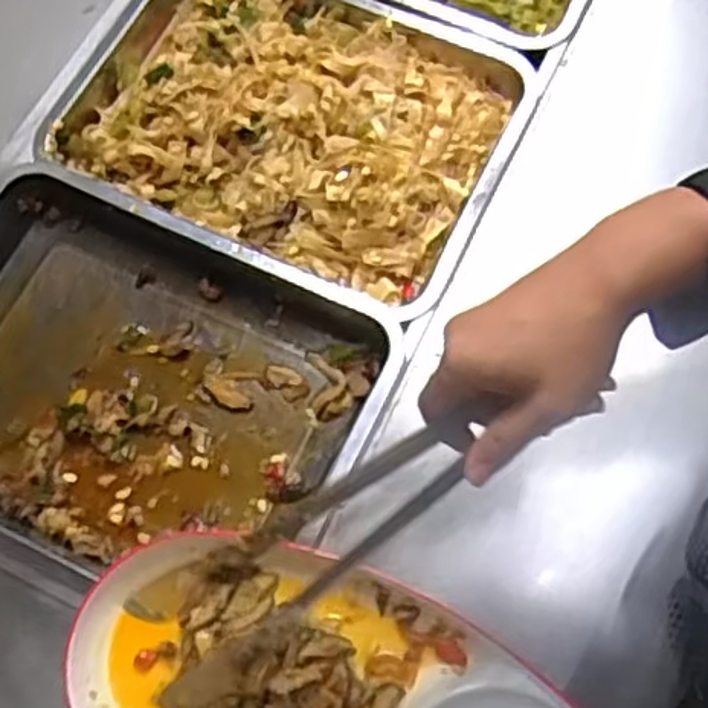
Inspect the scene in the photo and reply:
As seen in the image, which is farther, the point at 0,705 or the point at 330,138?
the point at 330,138

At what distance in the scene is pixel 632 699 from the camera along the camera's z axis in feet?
1.896

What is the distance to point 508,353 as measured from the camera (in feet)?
1.425

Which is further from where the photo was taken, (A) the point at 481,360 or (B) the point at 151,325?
(B) the point at 151,325

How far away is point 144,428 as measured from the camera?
0.697 meters

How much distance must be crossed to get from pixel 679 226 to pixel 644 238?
0.017 meters

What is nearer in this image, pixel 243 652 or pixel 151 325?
pixel 243 652

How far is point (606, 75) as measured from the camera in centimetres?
76.6

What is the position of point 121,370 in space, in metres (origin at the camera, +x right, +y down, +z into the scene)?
(-0.176, 0.011, 0.718)

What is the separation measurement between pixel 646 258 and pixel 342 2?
1.511 ft

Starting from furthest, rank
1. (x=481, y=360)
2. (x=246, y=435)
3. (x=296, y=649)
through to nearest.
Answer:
(x=246, y=435), (x=296, y=649), (x=481, y=360)

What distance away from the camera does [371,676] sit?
1.886ft

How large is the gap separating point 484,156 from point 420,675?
1.334ft

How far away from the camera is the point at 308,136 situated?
721 millimetres

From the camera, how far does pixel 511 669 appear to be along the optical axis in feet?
1.822

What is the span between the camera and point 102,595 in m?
0.601

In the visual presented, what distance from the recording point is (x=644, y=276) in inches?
16.85

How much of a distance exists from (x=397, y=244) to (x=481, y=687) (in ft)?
1.062

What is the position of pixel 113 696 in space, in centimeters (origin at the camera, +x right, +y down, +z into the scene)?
(-14.6, 20.9, 58.7)

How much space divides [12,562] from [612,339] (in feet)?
1.411

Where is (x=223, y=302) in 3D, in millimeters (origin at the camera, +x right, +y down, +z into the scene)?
(-100, -41, 723)

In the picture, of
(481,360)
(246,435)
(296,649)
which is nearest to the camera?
(481,360)

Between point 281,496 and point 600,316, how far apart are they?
1.044 ft
